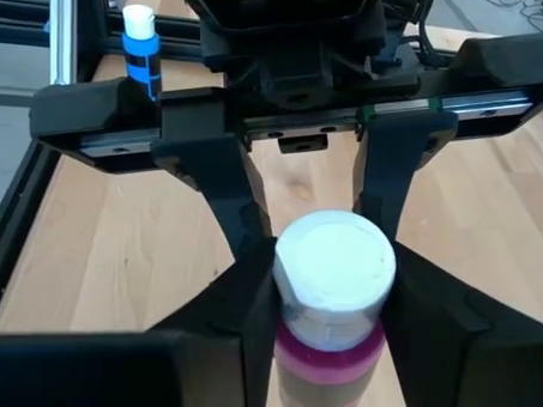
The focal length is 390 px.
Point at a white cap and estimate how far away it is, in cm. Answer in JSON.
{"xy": [335, 253], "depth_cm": 8.8}
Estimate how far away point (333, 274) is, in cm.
8.4
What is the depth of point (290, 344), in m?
0.09
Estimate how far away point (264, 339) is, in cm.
7.9
